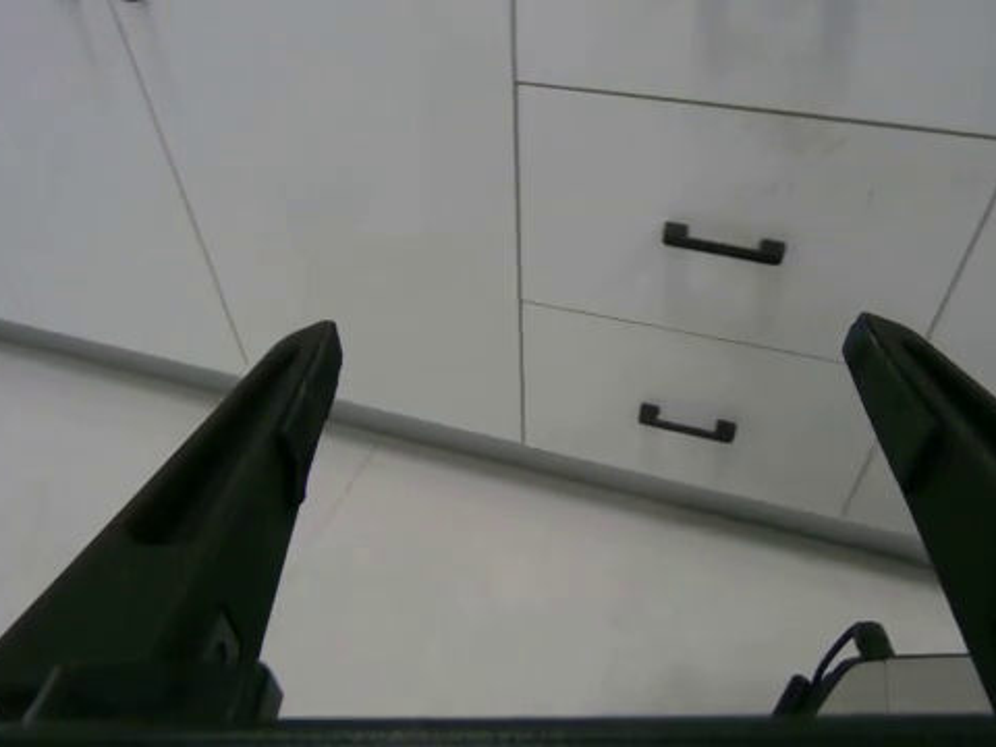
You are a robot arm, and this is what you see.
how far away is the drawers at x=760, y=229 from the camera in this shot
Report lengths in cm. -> About 56.1 centimeters.
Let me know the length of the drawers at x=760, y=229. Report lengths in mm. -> close to 362 millimeters
